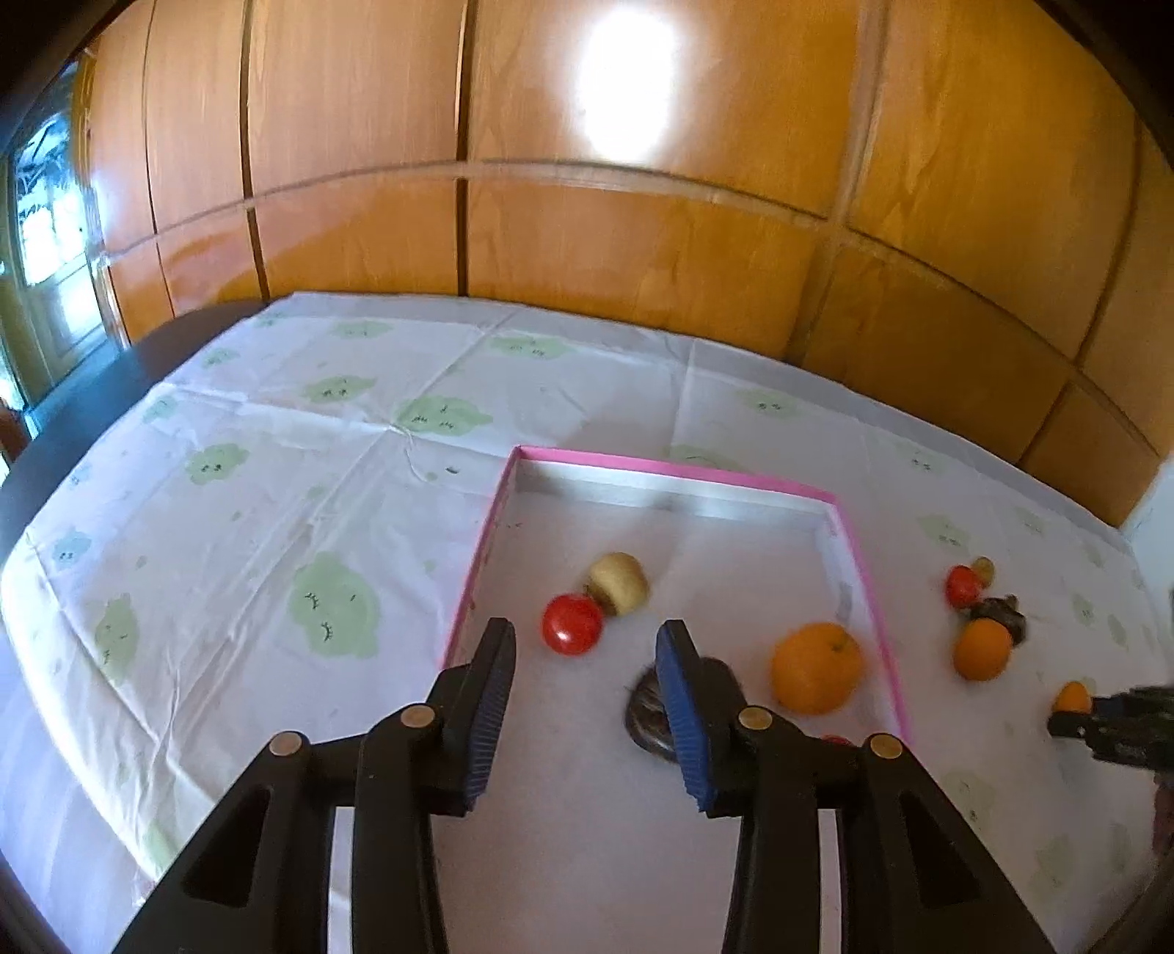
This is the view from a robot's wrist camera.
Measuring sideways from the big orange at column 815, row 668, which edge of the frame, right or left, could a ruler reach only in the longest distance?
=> left
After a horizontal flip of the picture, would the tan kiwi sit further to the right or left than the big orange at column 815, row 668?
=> right
